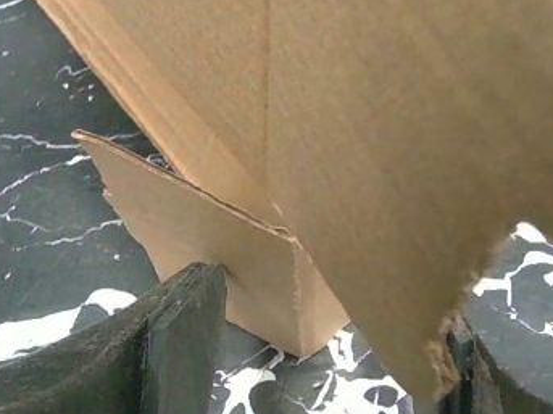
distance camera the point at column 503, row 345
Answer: The depth is 88 mm.
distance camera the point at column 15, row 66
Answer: The depth is 247 mm.
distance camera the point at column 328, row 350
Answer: The depth is 191 mm.
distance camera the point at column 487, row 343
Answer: The depth is 89 mm.
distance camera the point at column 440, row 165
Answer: The depth is 67 mm.
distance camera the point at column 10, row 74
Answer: The depth is 245 mm.
